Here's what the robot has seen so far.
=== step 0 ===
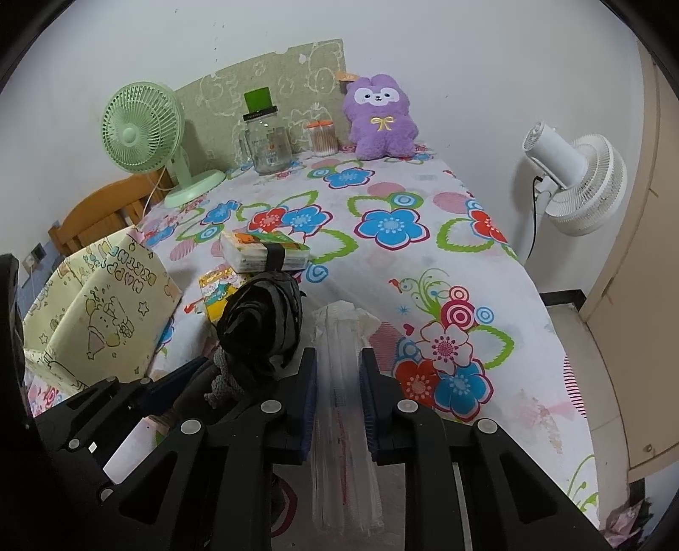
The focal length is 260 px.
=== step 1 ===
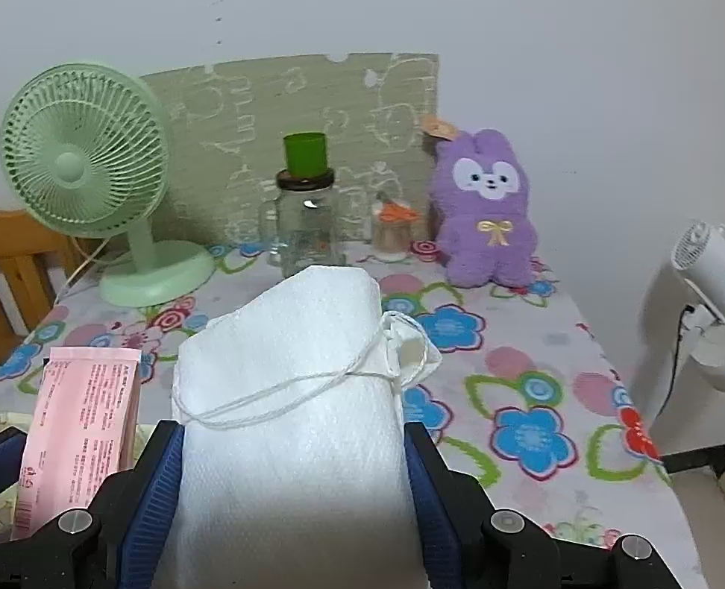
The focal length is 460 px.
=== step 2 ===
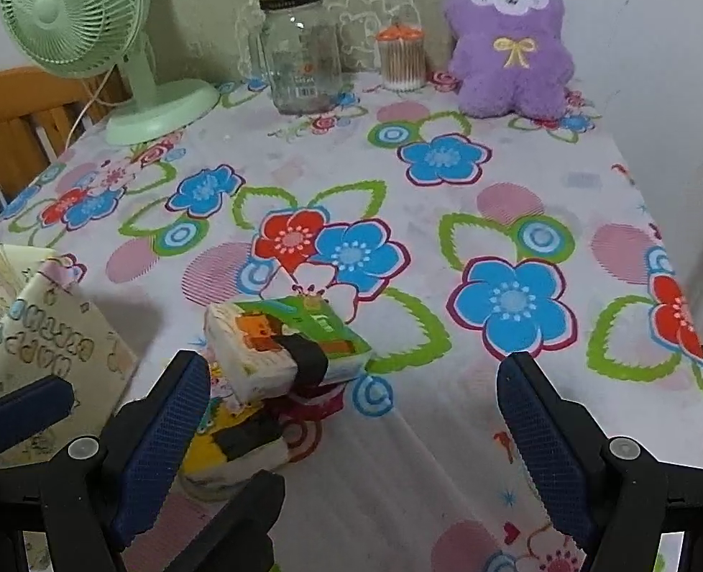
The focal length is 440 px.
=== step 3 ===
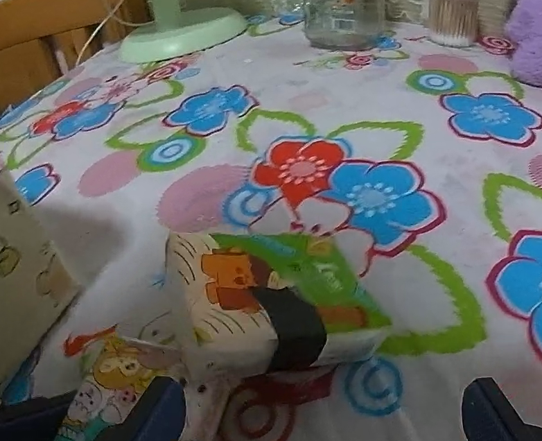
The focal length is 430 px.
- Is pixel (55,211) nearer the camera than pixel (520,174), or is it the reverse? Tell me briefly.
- Going with pixel (520,174).
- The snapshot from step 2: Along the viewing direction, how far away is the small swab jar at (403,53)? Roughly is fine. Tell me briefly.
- Estimated at 462 millimeters.
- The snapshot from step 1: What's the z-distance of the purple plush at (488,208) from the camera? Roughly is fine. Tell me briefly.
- 565 millimeters, roughly.
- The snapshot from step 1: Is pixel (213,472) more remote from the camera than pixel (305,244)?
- no
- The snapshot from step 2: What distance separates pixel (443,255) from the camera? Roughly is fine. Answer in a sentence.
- The depth is 296 millimeters.
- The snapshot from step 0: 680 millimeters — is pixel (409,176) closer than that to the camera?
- yes
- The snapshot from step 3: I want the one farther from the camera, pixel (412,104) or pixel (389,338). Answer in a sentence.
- My answer is pixel (412,104).
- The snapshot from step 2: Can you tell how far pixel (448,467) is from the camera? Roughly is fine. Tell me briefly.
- Looks like 197 millimeters.
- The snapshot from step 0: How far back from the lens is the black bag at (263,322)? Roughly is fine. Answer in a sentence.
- The camera is 114 millimeters from the black bag at (263,322).
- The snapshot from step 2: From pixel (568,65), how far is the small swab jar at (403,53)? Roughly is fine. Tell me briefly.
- Estimated: 191 millimeters.
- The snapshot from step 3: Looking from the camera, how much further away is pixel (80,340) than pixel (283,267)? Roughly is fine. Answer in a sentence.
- I'd say 29 millimeters.
